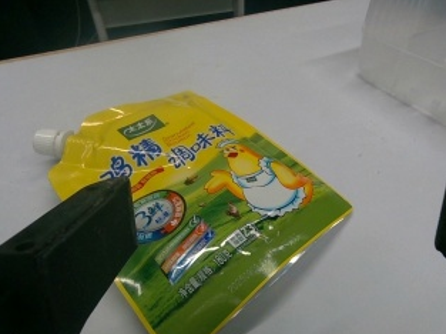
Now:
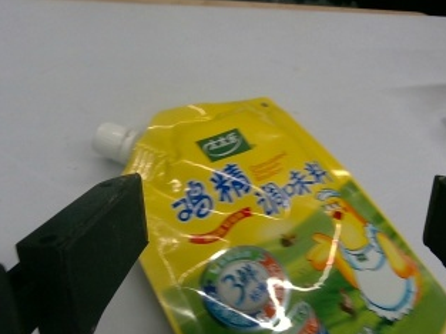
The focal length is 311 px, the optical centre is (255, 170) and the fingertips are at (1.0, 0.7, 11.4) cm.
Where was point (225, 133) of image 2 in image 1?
[143, 119]
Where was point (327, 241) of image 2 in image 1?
[221, 174]
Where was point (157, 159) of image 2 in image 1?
[85, 147]
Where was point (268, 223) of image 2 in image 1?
[176, 173]
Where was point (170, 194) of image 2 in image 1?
[97, 169]
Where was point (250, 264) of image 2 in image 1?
[158, 202]
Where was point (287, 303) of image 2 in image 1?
[183, 219]
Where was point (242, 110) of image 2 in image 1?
[161, 102]
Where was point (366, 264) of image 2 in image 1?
[256, 183]
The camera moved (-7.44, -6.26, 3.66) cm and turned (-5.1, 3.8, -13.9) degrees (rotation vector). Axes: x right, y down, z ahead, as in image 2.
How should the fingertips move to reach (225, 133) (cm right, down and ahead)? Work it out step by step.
Same point in image 1: (143, 119)
Lens distortion: small
Corrected for the turn = (143, 119) rotated by (5.1, -3.8, 13.9) degrees = (136, 59)
Parallax in x = 136 - 225 = -89 px
Pixels from centre = 136 - 255 = -119 px
Depth = (focal length × move right - pixels from centre × move ahead) / parallax = (311 × (-7.44) - (-119) × 3.66) / (-89) = (-2313.84 - (-435.54)) / (-89) = -1878.3 / (-89) = 21.1 cm
Right of the camera = (x - centre x) × depth / focal length = (225 - 255) × 21.1 / 311 = -2.0 cm
Down from the camera = (y - centre y) × depth / focal length = (133 - 170) × 21.1 / 311 = -2.5 cm
Offset = (right, down, depth) - fingertips = (-2.0, -2.5, 21.1) - (1.0, 0.7, 11.4) = (-3.0, -3.2, 9.7) cm
Between the fingers? no
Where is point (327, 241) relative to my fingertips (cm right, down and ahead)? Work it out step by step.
Same point in image 1: (221, 174)
Lens distortion: small
Corrected for the turn = (221, 174) rotated by (5.1, -3.8, 13.9) degrees = (203, 136)
Parallax in x = 203 - 327 = -124 px
Pixels from centre = 203 - 255 = -52 px
Depth = (focal length × move right - pixels from centre × move ahead) / parallax = (311 × (-7.44) - (-52) × 3.66) / (-124) = (-2313.84 - (-190.32)) / (-124) = -2123.52 / (-124) = 17.1 cm
Right of the camera = (x - centre x) × depth / focal length = (327 - 255) × 17.1 / 311 = 4.0 cm
Down from the camera = (y - centre y) × depth / focal length = (241 - 170) × 17.1 / 311 = 3.9 cm
Offset = (right, down, depth) - fingertips = (4.0, 3.9, 17.1) - (1.0, 0.7, 11.4) = (3.0, 3.2, 5.7) cm
Between the fingers? no
